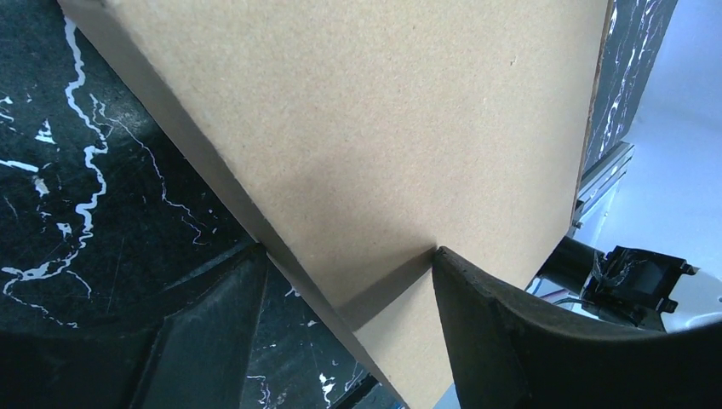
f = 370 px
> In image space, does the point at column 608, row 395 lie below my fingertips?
Yes.
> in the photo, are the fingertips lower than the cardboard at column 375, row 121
Yes.
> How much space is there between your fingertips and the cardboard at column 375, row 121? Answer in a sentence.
The distance separating the cardboard at column 375, row 121 from the fingertips is 0.061 m.
